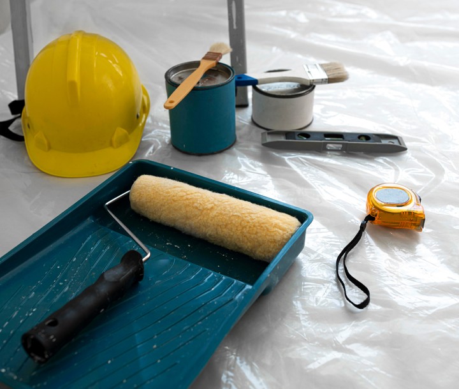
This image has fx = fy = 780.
For a two-finger grasp, how wide is the yellow hard hat?
1) 20.9 cm 2) 45.2 cm
1
The paint can lid @ 206,80 — real length?
1) 10.4 cm 2) 21.9 cm 3) 4.9 cm 4) 46.4 cm
1
Tell me the distance from the viewpoint to the large paint brush @ 298,74.
1) 122.6 cm 2) 58.5 cm 3) 256.9 cm
1
Quick one: depth of the paint can lid @ 206,80?
1) 576.4 cm 2) 262.5 cm 3) 1266.1 cm 4) 119.5 cm
4
How wide does the teal paint can @ 203,110 measure?
1) 10.1 cm 2) 15.2 cm
1
Check whether the width of the tape measure @ 386,215 is under 20 cm.
1) Yes 2) No
1
